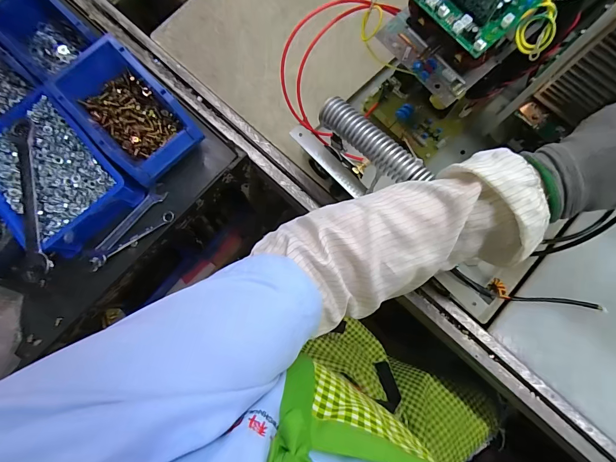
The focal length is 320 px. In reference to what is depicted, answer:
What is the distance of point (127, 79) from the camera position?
484mm

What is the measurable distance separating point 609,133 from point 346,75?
0.387 metres

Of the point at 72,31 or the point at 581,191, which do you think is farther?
the point at 72,31

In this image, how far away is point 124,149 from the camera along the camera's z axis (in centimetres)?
46.9

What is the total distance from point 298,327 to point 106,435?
12.3cm

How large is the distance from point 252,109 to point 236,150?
0.267ft

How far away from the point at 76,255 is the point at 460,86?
54.4cm

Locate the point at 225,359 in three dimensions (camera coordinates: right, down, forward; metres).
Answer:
(-0.048, 0.076, 0.191)

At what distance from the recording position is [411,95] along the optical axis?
0.475 m

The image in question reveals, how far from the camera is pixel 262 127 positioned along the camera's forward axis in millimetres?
509

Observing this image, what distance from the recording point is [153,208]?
1.564 feet

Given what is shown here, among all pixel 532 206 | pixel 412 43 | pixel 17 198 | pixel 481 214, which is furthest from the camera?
pixel 17 198

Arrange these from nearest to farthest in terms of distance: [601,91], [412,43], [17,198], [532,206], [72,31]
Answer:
[532,206], [601,91], [412,43], [17,198], [72,31]

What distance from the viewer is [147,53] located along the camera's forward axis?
1.749 feet

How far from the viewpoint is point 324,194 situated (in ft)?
1.593

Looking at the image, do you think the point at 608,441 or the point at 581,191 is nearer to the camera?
the point at 581,191

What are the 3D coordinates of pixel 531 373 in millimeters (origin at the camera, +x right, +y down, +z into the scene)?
(304, 193, 440)

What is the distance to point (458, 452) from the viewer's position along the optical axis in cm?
54.2

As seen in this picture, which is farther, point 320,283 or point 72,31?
point 72,31

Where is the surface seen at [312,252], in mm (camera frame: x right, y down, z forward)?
(3, 17, 260)

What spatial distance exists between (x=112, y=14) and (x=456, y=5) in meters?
0.542

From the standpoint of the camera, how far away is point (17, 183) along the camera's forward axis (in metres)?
0.433

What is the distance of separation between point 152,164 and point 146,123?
0.259 feet
